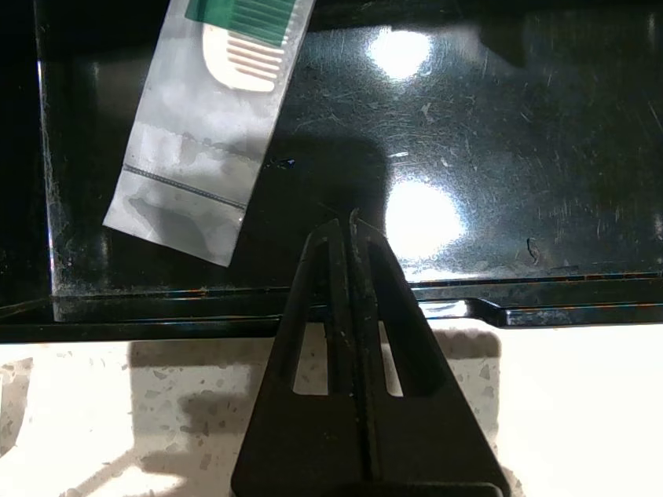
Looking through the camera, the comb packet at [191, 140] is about 14.9 cm away.
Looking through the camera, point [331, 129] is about 15.0 cm away.
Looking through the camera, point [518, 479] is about 15.6 cm away.
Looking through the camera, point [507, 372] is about 15.8 cm away.
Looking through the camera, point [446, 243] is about 15.1 cm away.
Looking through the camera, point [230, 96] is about 14.7 cm away.
